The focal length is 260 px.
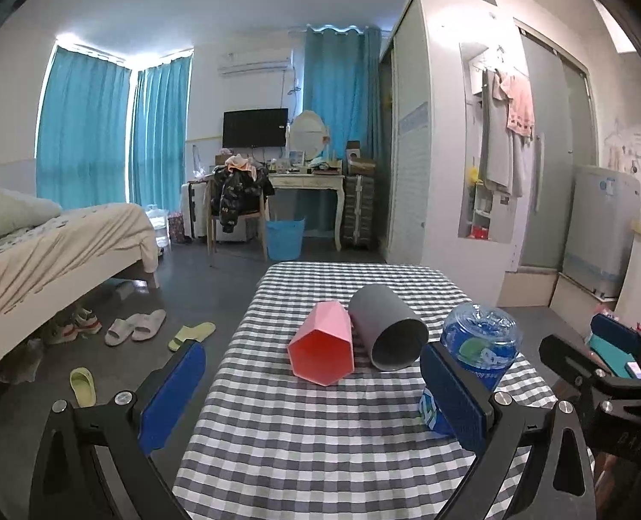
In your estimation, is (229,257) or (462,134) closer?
(462,134)

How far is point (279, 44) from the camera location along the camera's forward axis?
86.21 inches

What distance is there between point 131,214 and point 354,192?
1.793 metres

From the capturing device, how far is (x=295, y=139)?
8.141 ft

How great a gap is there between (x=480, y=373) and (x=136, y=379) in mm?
1081

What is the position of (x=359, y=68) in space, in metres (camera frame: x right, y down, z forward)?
(0.434, -2.043, 2.240)

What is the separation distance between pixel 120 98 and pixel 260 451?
3.873 metres

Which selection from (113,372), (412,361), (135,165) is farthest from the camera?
(135,165)

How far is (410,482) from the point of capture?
0.136m

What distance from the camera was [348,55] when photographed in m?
2.196

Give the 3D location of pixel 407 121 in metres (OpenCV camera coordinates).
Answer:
(0.593, -0.937, 1.534)

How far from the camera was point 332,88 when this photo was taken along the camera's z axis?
2347 millimetres

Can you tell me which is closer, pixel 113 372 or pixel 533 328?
pixel 113 372

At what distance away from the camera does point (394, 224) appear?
6.402ft

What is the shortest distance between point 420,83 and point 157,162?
3083mm

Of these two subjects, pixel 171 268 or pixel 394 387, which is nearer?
pixel 394 387

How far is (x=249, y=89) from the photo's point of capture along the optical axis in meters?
2.374

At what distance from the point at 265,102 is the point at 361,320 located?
283.6 cm

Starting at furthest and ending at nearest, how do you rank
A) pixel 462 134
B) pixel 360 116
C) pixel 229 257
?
pixel 360 116, pixel 229 257, pixel 462 134

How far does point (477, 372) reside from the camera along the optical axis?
0.491ft

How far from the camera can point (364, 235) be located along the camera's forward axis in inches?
95.47

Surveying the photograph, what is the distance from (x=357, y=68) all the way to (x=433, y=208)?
81.16 inches

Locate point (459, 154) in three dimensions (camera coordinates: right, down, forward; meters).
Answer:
(0.702, -0.533, 1.119)
